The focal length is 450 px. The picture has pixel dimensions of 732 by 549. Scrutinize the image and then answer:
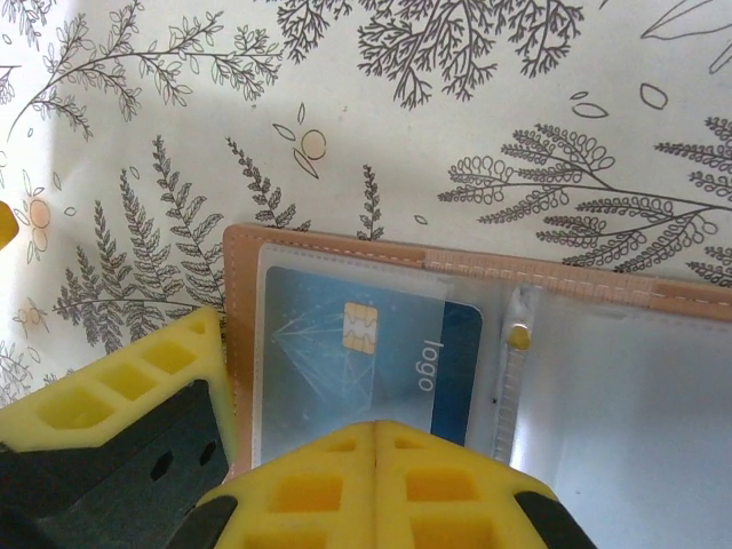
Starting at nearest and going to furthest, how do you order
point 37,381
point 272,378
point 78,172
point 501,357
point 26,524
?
point 26,524
point 501,357
point 272,378
point 78,172
point 37,381

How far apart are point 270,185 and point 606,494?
10.6cm

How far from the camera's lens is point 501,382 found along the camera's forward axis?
98 millimetres

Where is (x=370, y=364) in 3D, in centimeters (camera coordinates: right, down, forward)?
(0.0, 2.2, 10.9)

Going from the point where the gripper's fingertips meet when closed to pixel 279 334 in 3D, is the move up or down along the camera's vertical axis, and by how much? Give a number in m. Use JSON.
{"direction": "up", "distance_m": 0.019}

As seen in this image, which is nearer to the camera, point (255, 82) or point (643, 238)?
point (643, 238)

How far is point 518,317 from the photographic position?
95 millimetres

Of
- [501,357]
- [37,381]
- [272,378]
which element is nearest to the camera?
[501,357]

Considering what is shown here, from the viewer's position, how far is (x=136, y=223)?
14.5 centimetres

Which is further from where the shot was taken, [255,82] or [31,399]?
[255,82]

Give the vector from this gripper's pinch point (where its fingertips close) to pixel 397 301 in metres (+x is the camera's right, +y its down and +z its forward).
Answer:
(0.005, -0.029, 0.011)

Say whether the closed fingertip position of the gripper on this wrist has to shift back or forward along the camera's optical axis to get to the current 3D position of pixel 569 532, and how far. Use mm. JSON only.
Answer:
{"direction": "back", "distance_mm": 39}

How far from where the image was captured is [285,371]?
12.2cm

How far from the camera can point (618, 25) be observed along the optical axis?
3.14 inches

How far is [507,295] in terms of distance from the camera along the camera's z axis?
9.5 centimetres

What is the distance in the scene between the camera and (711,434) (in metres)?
0.083

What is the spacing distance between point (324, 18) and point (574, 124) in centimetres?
6.3

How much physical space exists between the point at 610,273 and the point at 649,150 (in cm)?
2.4

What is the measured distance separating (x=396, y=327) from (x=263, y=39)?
0.263ft

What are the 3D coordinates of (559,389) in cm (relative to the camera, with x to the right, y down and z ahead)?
(4.0, 2.4, 9.3)

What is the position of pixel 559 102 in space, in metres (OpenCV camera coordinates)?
(0.037, -0.033, 0.086)

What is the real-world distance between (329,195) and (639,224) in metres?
0.068

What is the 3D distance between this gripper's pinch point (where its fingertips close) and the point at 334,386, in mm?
25

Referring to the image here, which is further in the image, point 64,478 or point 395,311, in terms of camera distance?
point 395,311

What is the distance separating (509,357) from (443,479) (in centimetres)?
3.5

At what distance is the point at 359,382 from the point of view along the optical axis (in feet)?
0.366

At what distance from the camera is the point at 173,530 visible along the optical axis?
9.9 centimetres
